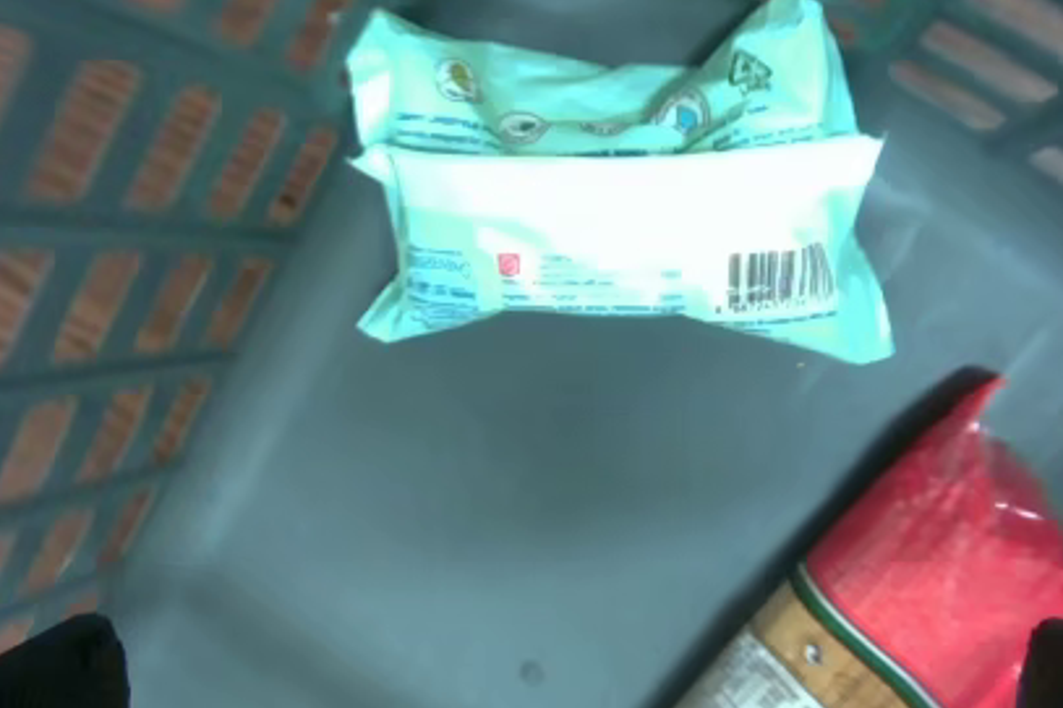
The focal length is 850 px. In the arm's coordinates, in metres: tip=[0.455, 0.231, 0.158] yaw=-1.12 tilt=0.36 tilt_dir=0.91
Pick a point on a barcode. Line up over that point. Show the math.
Barcode: pixel (779, 280)
Spot straight below the gripper: (637, 427)
Gap right in the picture ≈ 0.032 m
Gap up in the picture ≈ 0.040 m
Picture right, in the arm's axes = (cos(yaw), sin(yaw)) = (cos(-1.12), sin(-1.12)) = (0.436, -0.900)
Picture up, in the arm's axes = (-sin(yaw), cos(yaw)) = (0.900, 0.436)
Move = gap right × picture right + gap up × picture up = 0.032 × (0.436, -0.900) + 0.040 × (0.900, 0.436) = (0.050, -0.011) m
New position = tip + move = (0.455, 0.231) + (0.050, -0.011) = (0.505, 0.220) m
Distance to move = √(0.050² + (-0.011)²) = 0.051 m
Lined up to begin with (within 0.02 m)? 0.051 ≥ 0.02, so no
